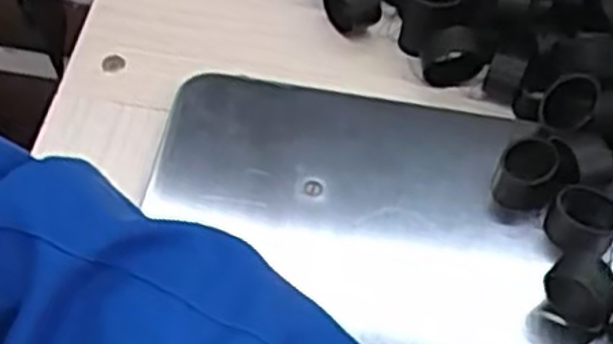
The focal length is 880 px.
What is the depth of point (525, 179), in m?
0.41
